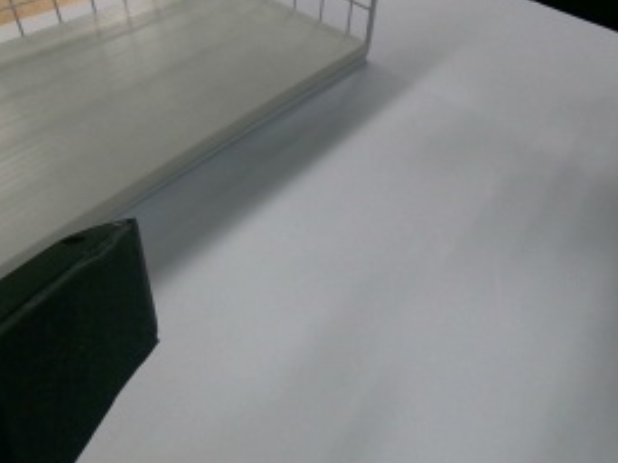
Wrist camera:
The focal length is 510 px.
**Give me the range from the camera to the spot at pixel (x=330, y=132).**
322 mm

**Say which is more distant from the camera: the spot at pixel (x=165, y=59) or the spot at pixel (x=579, y=71).**
the spot at pixel (x=579, y=71)

**Of the spot at pixel (x=332, y=22) and the spot at pixel (x=431, y=280), which one is farther from the camera?**
the spot at pixel (x=332, y=22)

**In this picture, how far from the camera is the spot at pixel (x=581, y=459)?**
187 mm

**Give me the depth of the spot at pixel (x=250, y=149).**
306 mm

**Not the pixel distance, the real one: how far is the spot at pixel (x=579, y=71) from the spot at pixel (x=581, y=459)?**
331 mm

**Can you measure the spot at pixel (x=330, y=132) to the spot at pixel (x=165, y=59)?**
114 mm

**Can you estimate how far the spot at pixel (x=431, y=280) is from the spot at pixel (x=332, y=22)?**
265 mm

